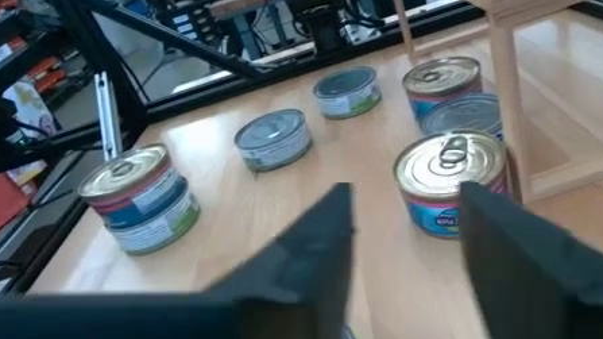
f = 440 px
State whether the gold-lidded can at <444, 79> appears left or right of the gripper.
Hmm, right.
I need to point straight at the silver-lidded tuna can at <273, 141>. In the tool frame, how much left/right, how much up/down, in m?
The alignment correction needed for the silver-lidded tuna can at <273, 141> in the gripper's own frame is 0.107 m left and 0.117 m down.
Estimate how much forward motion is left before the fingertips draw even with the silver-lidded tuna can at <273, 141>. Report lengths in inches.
Looks like 13.4 in.
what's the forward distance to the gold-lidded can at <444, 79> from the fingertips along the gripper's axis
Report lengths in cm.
34.5 cm forward.
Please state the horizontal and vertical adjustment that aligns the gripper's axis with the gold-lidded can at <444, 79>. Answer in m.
Aligning the claw with the gold-lidded can at <444, 79> in gripper coordinates takes 0.073 m right and 0.050 m down.
